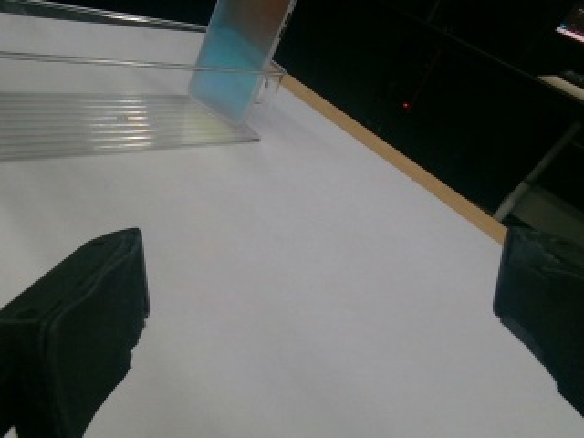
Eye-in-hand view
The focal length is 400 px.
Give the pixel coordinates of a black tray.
I don't see any black tray in this image.

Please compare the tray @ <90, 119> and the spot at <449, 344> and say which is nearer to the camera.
Looks like the spot at <449, 344>.

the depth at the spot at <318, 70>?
156.6 centimetres from the camera.

